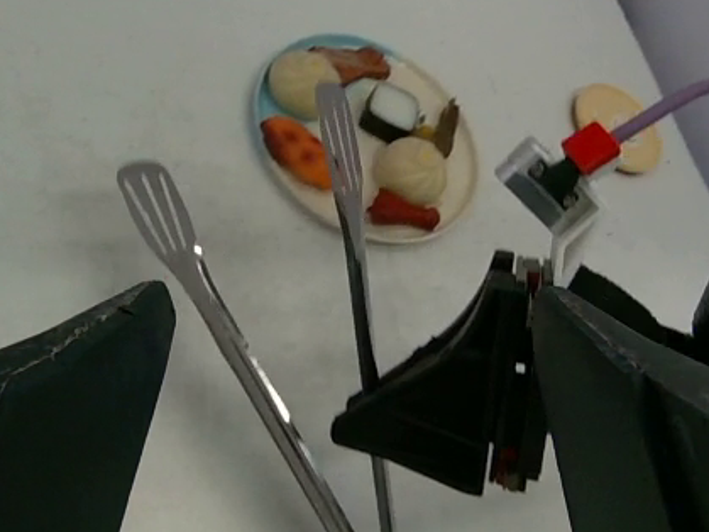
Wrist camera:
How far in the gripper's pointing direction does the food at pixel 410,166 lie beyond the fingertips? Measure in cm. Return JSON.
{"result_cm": 28.5}
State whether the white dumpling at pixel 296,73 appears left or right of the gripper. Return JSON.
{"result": "left"}
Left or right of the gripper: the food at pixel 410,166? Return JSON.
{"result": "right"}
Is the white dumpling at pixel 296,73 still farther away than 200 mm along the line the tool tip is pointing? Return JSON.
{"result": true}
